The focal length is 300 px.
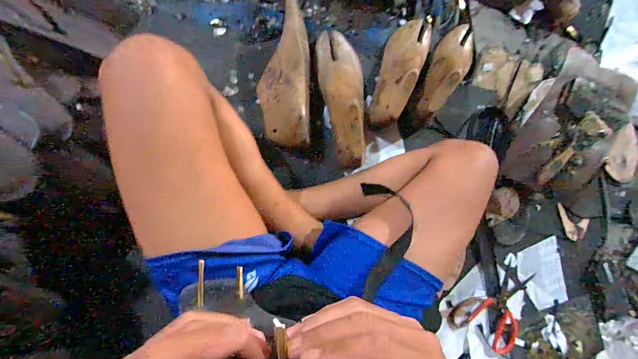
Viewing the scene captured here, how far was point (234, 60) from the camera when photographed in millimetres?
508

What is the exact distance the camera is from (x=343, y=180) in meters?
0.50

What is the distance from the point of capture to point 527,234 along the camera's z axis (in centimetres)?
61.0

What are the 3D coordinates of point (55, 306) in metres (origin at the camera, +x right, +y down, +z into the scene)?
(-0.380, 0.183, 0.426)

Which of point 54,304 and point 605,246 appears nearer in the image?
point 54,304

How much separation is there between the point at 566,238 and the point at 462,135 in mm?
336

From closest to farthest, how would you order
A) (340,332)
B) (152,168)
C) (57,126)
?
1. (340,332)
2. (152,168)
3. (57,126)

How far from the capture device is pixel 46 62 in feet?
1.31

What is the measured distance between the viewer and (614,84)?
0.53 metres

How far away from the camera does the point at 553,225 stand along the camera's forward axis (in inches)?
24.52

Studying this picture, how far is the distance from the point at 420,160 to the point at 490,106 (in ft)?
0.83

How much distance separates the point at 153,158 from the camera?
0.33 meters

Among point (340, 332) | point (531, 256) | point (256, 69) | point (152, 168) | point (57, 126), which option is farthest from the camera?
point (531, 256)

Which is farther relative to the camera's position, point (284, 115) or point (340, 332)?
point (284, 115)

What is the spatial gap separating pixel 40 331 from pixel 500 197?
802mm

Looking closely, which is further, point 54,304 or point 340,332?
point 54,304

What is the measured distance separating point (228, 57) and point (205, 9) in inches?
3.80

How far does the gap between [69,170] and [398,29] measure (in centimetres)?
59.8

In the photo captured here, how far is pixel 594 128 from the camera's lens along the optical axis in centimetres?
52.3

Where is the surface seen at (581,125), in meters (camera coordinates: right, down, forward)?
(0.470, -0.097, 0.530)

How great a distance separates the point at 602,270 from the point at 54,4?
1135mm

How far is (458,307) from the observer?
61.0 centimetres

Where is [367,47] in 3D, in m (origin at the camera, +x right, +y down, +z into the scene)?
(0.093, -0.253, 0.566)
